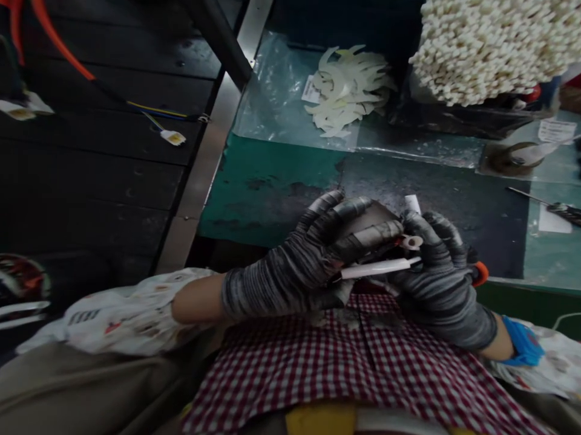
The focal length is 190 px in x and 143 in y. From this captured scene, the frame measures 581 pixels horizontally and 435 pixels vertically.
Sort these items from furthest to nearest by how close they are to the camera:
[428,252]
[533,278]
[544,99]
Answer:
[533,278] > [544,99] > [428,252]

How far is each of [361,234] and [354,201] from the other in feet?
0.15

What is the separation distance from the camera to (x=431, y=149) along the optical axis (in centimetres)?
26.6

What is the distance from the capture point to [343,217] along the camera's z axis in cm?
16.4

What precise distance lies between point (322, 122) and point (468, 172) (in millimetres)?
255

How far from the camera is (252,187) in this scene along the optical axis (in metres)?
0.32

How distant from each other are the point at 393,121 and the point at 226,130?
0.27m

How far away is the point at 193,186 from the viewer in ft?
1.14

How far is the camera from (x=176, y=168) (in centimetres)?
35.6

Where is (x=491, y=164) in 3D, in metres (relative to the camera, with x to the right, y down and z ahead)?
(0.315, -0.111, 0.244)

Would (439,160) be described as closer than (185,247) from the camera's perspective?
Yes

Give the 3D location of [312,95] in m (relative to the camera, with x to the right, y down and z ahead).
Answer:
(0.039, -0.267, 0.312)

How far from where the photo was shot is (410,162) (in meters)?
0.27

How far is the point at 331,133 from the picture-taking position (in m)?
0.29

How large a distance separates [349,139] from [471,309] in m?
0.32

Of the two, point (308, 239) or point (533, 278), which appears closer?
point (308, 239)

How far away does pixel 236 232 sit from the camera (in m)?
0.32

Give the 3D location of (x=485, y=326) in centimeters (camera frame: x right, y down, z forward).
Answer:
(17.9, 13.4, 14.3)

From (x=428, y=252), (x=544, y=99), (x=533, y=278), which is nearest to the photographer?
(x=428, y=252)

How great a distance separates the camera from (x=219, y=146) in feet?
1.10

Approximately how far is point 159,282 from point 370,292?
0.28m

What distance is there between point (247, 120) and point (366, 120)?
19.1 centimetres
